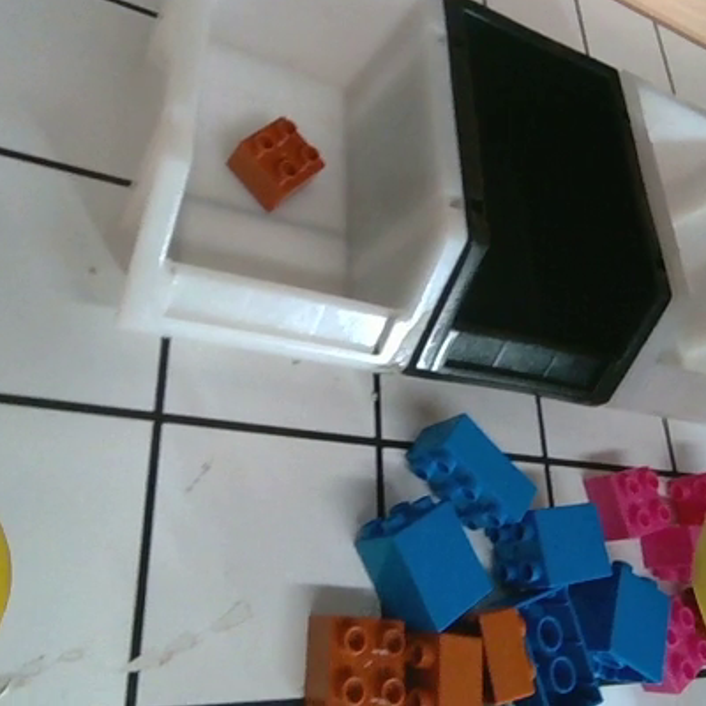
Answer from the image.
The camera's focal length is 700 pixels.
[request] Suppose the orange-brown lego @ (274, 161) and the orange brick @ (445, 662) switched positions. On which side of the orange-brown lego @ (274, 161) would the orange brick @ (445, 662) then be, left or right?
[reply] left
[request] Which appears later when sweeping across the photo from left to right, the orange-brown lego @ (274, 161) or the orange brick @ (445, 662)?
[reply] the orange brick
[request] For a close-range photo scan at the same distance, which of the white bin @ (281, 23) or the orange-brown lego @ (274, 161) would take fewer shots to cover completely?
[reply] the orange-brown lego
